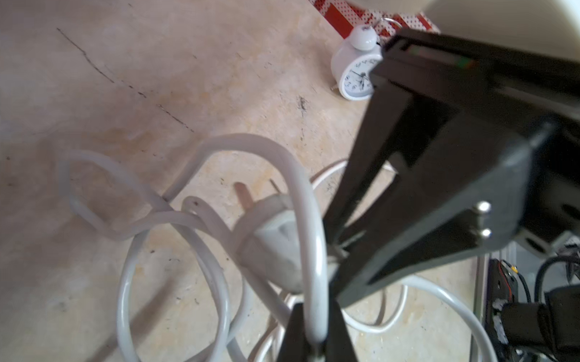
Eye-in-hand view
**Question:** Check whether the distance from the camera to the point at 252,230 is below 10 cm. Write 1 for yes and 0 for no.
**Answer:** 1

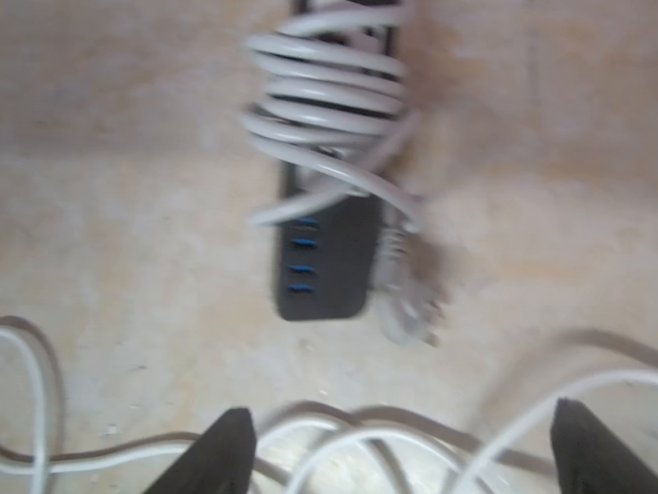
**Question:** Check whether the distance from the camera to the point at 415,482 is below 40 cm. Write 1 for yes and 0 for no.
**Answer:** 1

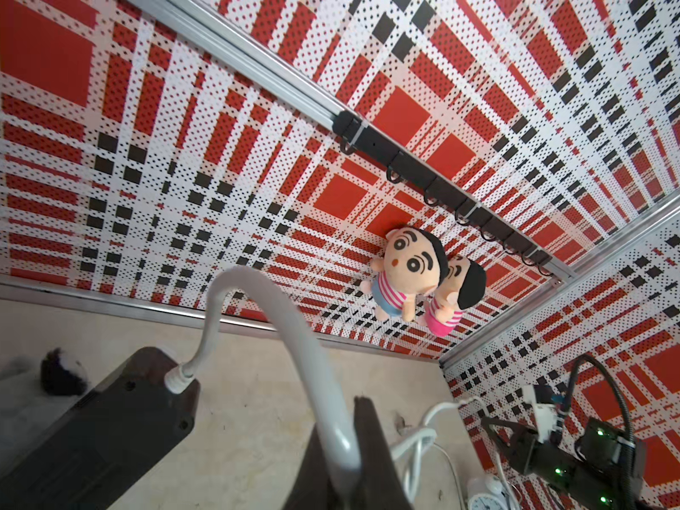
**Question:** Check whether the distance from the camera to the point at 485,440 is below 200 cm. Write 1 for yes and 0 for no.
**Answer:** 1

